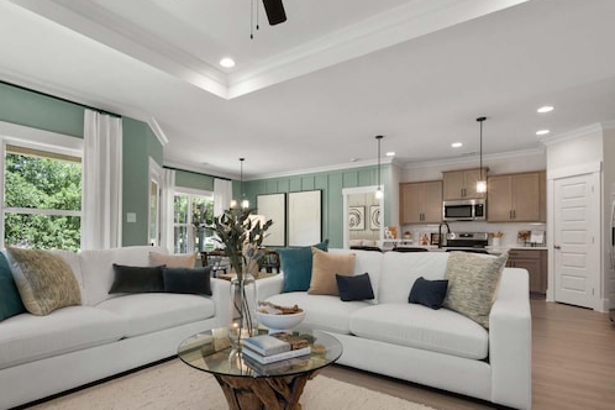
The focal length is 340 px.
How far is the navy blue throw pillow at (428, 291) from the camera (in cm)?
271.6
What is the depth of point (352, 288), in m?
3.090
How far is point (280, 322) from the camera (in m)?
2.042
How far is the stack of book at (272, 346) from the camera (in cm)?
169.0
